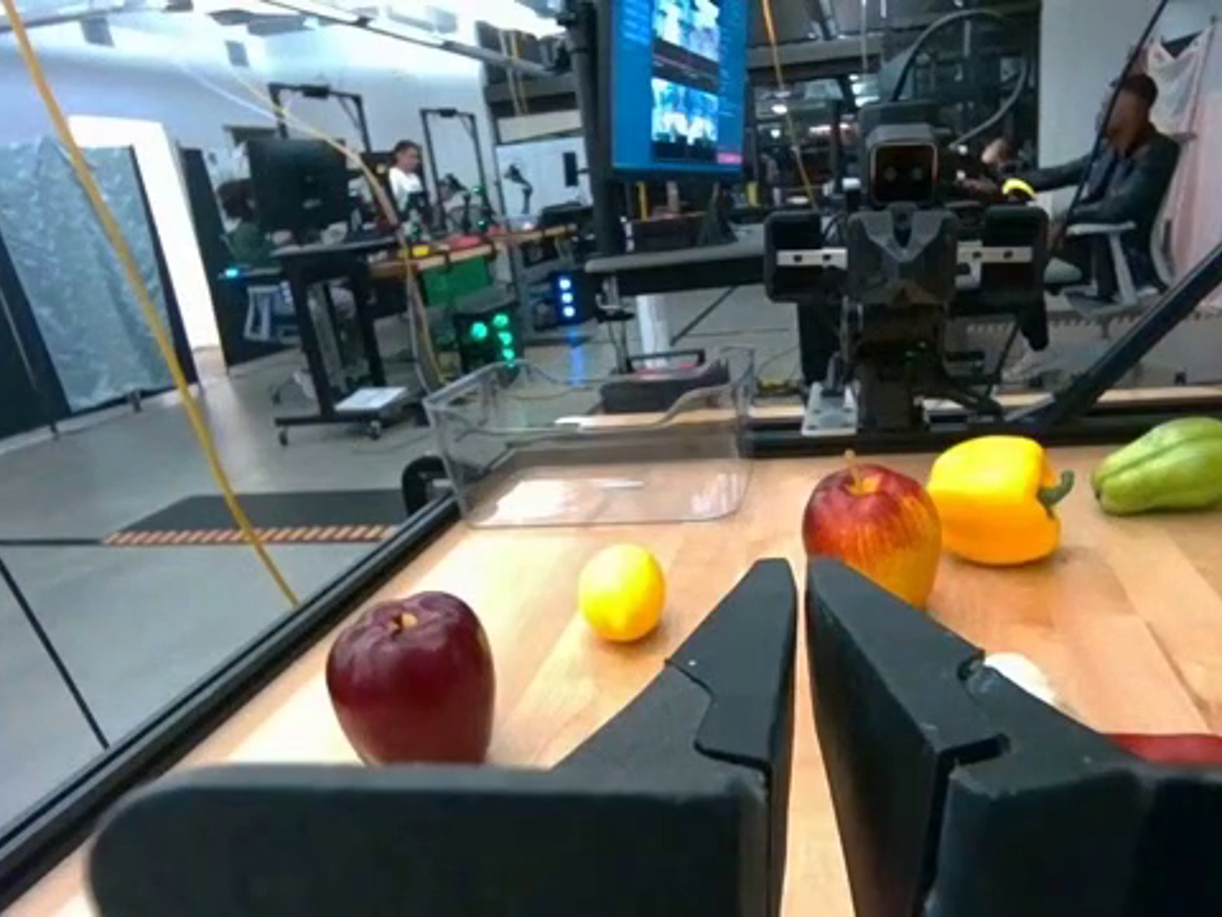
Q: Sweeping your eyes across this photo in one direction, from which side, left or right, should you start so that the lemon is seen before the apple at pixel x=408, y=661?
(A) right
(B) left
A: (A) right
Q: If the camera image were flipped horizontally, on which side of the lemon would the apple appear, left or right?
(A) left
(B) right
A: (B) right
